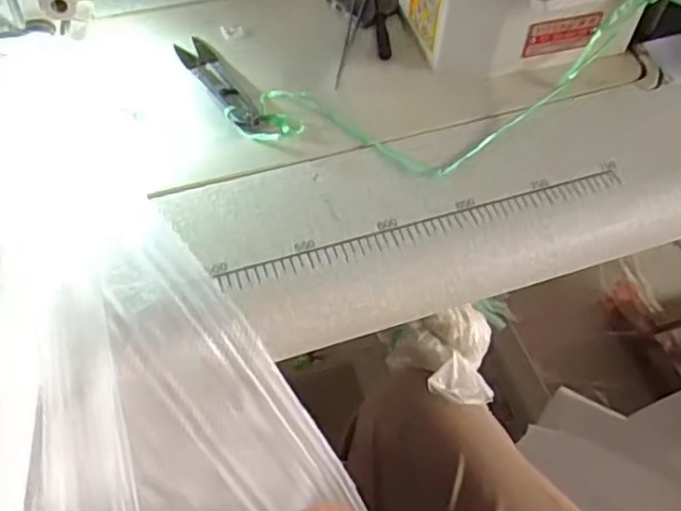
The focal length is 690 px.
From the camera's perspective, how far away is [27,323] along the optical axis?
0.32m

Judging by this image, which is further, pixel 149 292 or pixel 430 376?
pixel 430 376

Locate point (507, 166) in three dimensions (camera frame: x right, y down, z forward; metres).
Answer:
(0.102, -0.054, 0.418)

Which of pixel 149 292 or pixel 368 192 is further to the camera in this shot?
pixel 368 192

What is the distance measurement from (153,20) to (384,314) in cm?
27.1

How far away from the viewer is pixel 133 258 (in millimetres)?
371

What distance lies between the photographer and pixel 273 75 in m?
0.46

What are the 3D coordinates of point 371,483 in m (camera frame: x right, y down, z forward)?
(0.024, 0.177, 0.533)

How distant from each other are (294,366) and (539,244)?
694mm

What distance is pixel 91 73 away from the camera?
459mm

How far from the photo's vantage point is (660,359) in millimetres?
965

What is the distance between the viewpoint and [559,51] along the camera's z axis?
18.22 inches

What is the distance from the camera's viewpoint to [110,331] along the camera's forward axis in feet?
1.12

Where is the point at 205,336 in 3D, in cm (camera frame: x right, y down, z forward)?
(-6.9, 4.2, 35.4)

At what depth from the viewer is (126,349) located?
1.128ft

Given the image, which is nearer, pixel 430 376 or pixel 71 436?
pixel 71 436

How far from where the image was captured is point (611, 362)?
104.0 cm

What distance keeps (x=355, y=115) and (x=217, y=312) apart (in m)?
0.16

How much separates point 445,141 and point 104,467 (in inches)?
10.43

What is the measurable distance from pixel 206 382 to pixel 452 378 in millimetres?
244

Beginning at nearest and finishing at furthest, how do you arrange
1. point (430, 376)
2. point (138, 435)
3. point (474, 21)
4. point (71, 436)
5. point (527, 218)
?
point (71, 436) → point (138, 435) → point (527, 218) → point (474, 21) → point (430, 376)

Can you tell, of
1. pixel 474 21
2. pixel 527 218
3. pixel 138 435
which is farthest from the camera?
pixel 474 21

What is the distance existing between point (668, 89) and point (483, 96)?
125 mm
